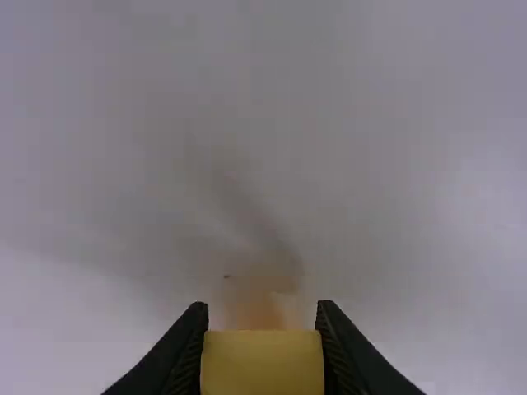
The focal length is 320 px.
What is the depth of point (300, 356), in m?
0.086
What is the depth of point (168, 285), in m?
0.105
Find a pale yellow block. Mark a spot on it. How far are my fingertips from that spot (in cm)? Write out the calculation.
Where the fingertips would meet: at (266, 319), depth: about 9.5 cm
Pale yellow block: at (244, 362), depth: about 8.5 cm
Forward = object depth - fingertip depth = 8.5 - 9.5 = -1.0 cm
Right of the fingertips: about -0.6 cm
Down from the fingertips: about 0.8 cm
Straight-line distance = sqrt(forward^2 + right^2 + down^2) = sqrt((-1.0)^2 + (-0.6)^2 + 0.8^2) = 1.4 cm
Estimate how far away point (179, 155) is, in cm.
8.3
